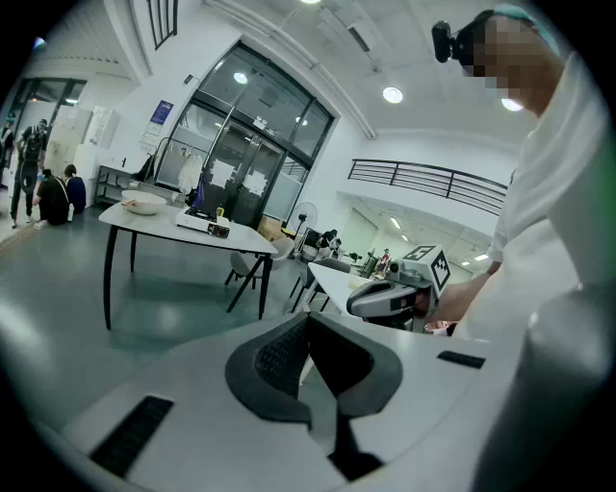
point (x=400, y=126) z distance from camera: 3.22 m
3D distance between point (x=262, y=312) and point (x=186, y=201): 2.57 m
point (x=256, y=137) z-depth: 2.88 m
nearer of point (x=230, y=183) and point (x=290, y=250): Point (x=290, y=250)
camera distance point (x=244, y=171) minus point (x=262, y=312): 1.79 m
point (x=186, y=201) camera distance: 2.25 m
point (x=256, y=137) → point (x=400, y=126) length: 4.15 m
